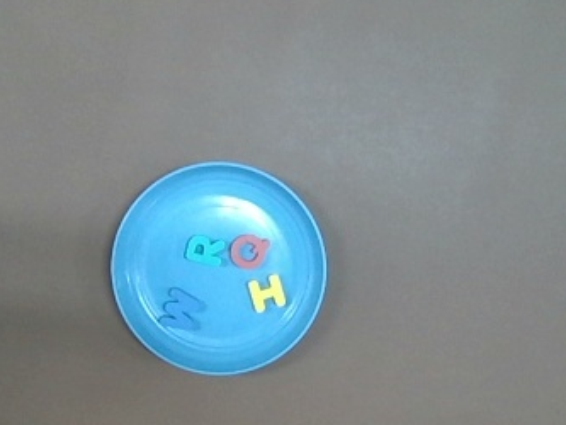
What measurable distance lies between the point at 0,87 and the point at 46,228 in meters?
0.135

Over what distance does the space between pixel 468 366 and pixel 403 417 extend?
0.264 feet

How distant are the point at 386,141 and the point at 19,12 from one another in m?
0.354

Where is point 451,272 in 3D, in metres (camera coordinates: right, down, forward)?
(0.160, 0.059, 0.637)

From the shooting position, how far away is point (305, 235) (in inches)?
24.12

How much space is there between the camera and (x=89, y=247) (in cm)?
61.4

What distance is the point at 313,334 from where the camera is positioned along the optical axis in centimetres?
63.2

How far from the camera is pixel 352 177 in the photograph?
2.053ft

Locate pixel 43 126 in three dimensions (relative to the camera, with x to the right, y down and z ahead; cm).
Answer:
(-22.2, -7.9, 60.5)

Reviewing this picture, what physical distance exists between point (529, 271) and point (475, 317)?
0.067 metres

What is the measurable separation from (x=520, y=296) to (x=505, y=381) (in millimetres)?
86

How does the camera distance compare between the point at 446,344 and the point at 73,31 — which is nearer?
the point at 73,31

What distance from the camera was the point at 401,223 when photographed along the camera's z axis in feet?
2.071

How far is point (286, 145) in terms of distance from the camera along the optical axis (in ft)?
2.034

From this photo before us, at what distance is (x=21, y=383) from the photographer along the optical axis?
24.26 inches

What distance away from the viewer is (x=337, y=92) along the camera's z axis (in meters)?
0.621

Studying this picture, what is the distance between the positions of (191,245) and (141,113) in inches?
5.12

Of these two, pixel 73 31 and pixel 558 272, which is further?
pixel 558 272

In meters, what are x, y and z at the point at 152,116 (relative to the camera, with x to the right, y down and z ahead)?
(-0.121, -0.087, 0.611)

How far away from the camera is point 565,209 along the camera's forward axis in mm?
641
